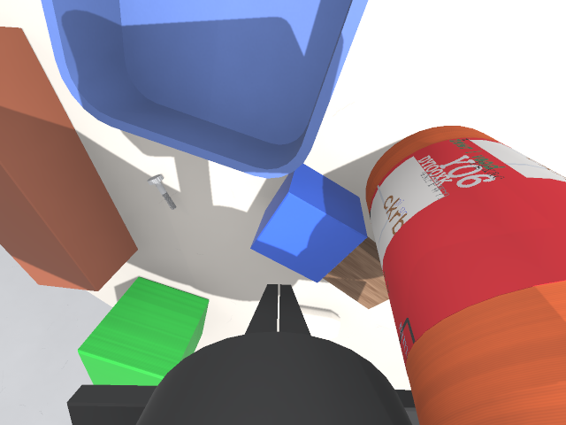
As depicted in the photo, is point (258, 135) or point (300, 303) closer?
point (258, 135)

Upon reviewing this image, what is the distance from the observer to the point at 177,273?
16.6 centimetres

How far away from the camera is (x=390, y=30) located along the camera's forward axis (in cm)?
7.6

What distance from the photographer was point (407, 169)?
3.05 inches

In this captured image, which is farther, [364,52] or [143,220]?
[143,220]

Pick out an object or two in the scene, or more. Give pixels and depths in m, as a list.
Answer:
- bolt [157,181]: 0.117 m
- block [361,275]: 0.119 m
- bottle [474,276]: 0.041 m
- cube [144,335]: 0.146 m
- plug [321,322]: 0.155 m

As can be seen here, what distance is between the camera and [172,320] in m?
0.158

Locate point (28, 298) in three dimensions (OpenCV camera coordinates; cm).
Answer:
(-40.8, 13.8, 38.3)

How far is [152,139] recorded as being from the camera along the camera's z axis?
0.263 feet

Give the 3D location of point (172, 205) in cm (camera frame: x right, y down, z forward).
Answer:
(-5.8, -0.3, 12.6)

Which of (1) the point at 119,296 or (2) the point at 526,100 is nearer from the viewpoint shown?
(2) the point at 526,100

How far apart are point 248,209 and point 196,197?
0.028 m

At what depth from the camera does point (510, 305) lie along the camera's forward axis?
0.035 meters

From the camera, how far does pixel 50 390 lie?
358mm

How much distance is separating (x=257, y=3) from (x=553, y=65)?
94 mm

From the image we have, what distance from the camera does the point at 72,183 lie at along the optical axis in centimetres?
11.4

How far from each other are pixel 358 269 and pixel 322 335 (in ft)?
0.237

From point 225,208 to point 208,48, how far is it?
0.070 meters
